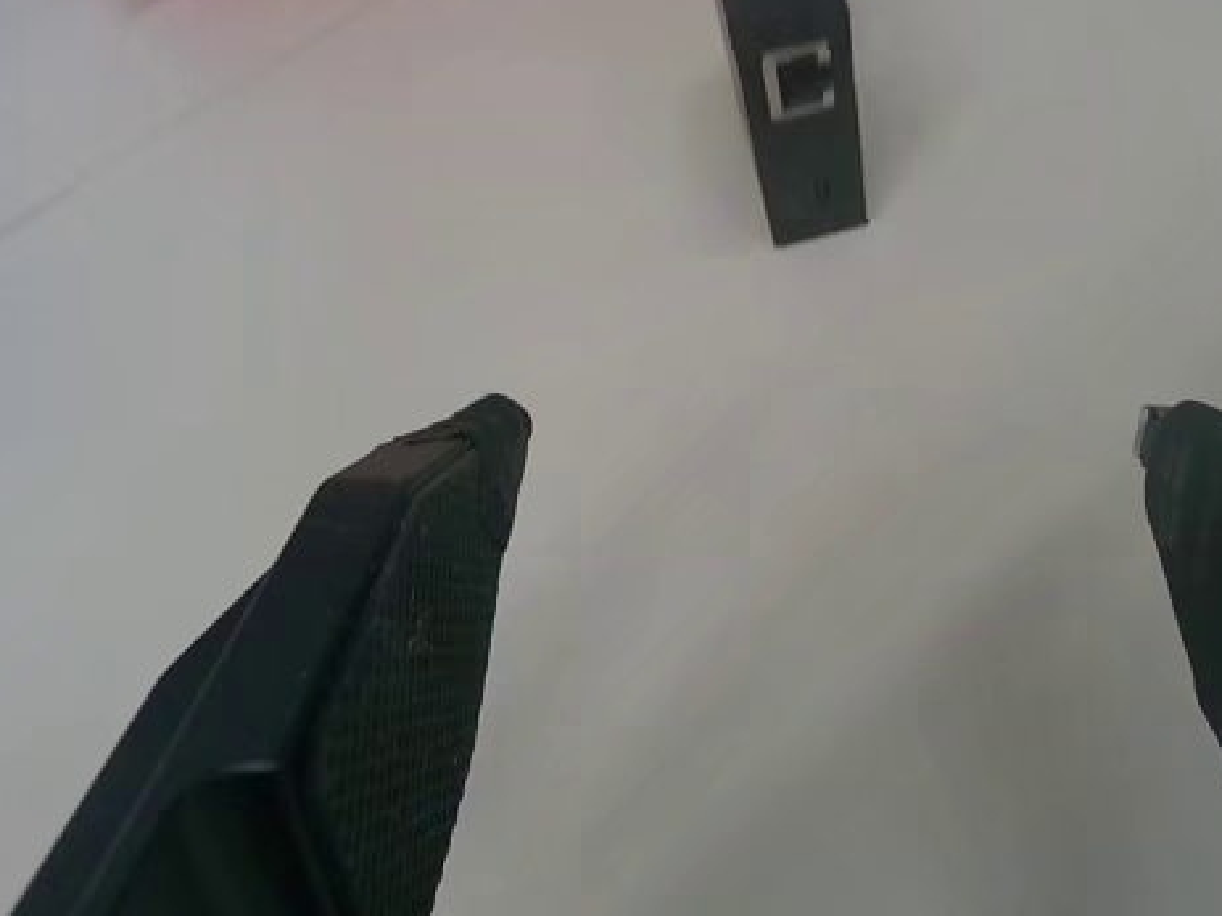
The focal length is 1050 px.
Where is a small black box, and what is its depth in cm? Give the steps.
Location: (787, 43)
Edge pixels: (732, 54), (850, 27)
Apparent span = sqrt((850 - 732)**2 + (54 - 27)**2) = 121 px
Real span ~ 1.9 cm
Depth = focal length * real span / apparent span = 1050 * 1.9 / 121 = 16.5 cm
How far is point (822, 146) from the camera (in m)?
0.181
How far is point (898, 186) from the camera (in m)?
0.200
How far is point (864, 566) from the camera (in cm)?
14.3
